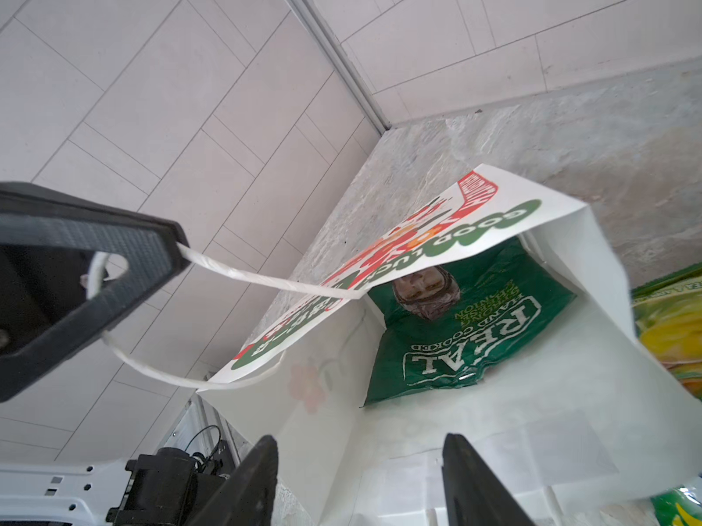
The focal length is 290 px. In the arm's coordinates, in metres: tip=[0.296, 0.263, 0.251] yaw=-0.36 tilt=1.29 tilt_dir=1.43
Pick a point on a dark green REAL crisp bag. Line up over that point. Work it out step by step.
Dark green REAL crisp bag: pixel (463, 328)
Where the gripper would land: (537, 523)
Gap right in the picture ≈ -0.003 m
Gap up in the picture ≈ 0.151 m
Picture right, in the arm's axes = (cos(yaw), sin(yaw)) = (cos(-0.36), sin(-0.36)) = (0.936, -0.352)
Picture up, in the arm's axes = (-sin(yaw), cos(yaw)) = (0.352, 0.936)
Move = gap right × picture right + gap up × picture up = -0.003 × (0.936, -0.352) + 0.151 × (0.352, 0.936) = (0.050, 0.142) m
New position = tip + move = (0.296, 0.263) + (0.050, 0.142) = (0.346, 0.405) m
Distance to move = √(0.050² + 0.142²) = 0.151 m
Already lined up (within 0.02 m)? 0.151 ≥ 0.02, so no
